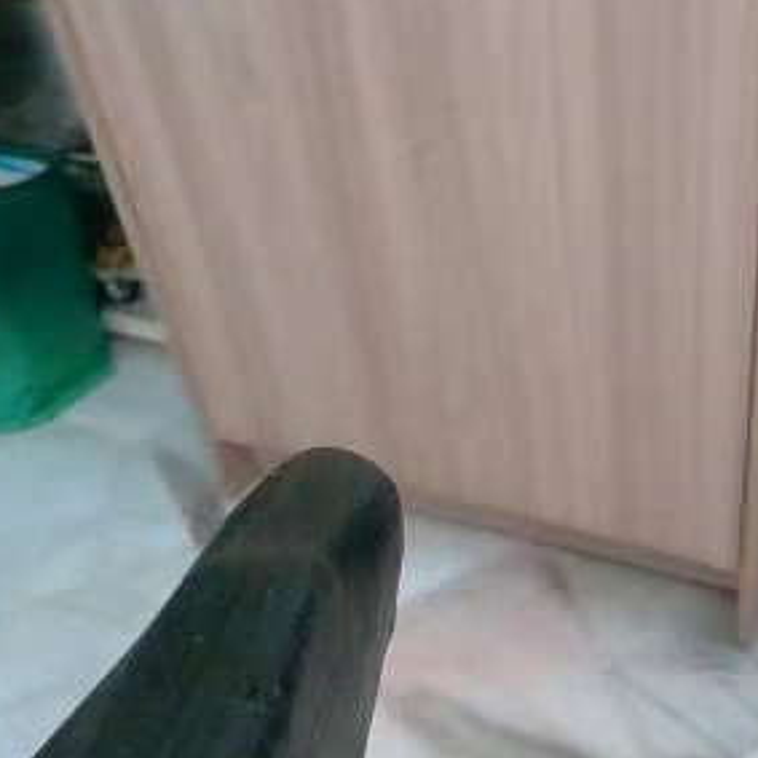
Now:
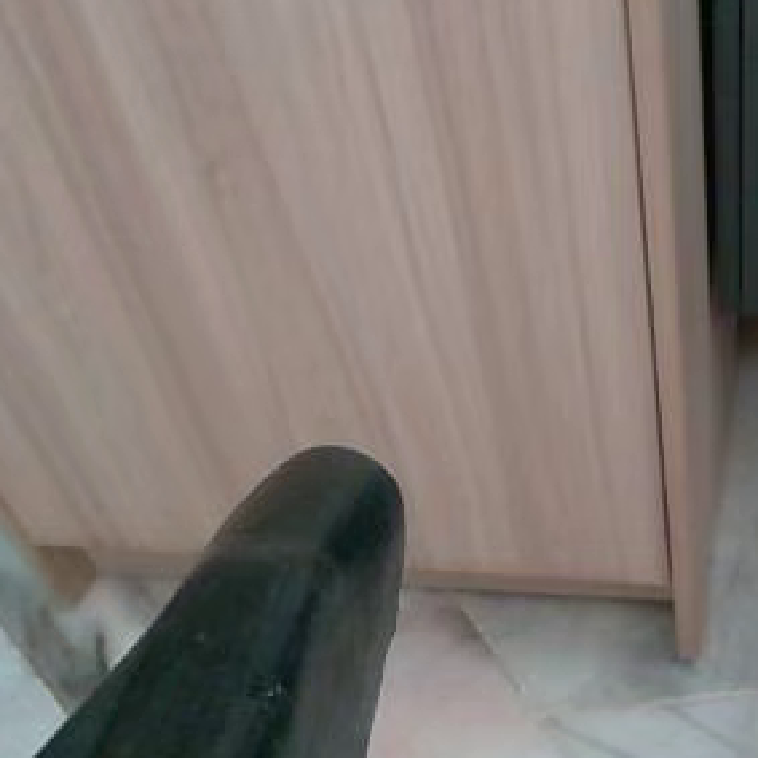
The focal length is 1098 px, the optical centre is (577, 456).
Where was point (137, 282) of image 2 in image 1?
[345, 232]
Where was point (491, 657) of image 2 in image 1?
[574, 607]
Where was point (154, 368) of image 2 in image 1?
[344, 305]
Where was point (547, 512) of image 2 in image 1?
[644, 486]
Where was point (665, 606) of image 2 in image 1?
[731, 593]
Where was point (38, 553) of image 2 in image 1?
[218, 446]
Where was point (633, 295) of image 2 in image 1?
[743, 309]
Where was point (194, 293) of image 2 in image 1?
[388, 248]
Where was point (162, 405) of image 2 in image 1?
[344, 338]
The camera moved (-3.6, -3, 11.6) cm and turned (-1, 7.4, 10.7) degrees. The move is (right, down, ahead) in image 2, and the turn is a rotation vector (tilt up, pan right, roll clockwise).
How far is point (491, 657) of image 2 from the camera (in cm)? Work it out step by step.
In image 1: (574, 607)
Lens distortion: small
With the camera's turn undone = (574, 607) rotated by (1, -7.4, -10.7) degrees = (459, 600)
Shift in y = 600 - 657 = -57 px
Pixels from centre = 600 - 456 = 144 px
Depth = (focal length × move down - pixels from centre × move ahead) / shift = (1098 × (-3) - 144 × 11.6) / (-57) = (-3294 - 1670.4) / (-57) = -4964.4 / (-57) = 87.1 cm
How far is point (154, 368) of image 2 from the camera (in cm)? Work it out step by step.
In image 1: (344, 305)
Lens distortion: small
With the camera's turn undone = (344, 305) rotated by (1, -7.4, -10.7) degrees = (164, 341)
Shift in y = 341 - 368 = -27 px
Pixels from centre = 341 - 456 = -115 px
Depth = (focal length × move down - pixels from centre × move ahead) / shift = (1098 × (-3) - (-115) × 11.6) / (-27) = (-3294 - (-1334)) / (-27) = -1960 / (-27) = 72.6 cm
